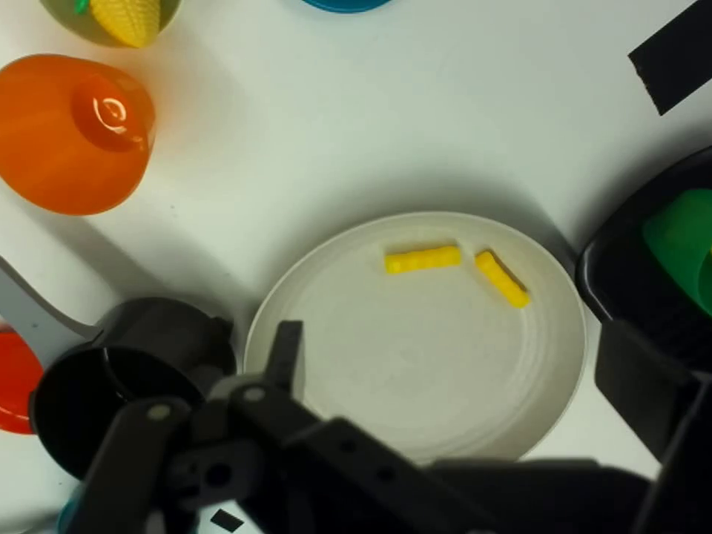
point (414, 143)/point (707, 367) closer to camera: Point (414, 143)
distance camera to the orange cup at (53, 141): 30 cm
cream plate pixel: (416, 355)
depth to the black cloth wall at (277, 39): Not in view
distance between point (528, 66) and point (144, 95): 24 cm
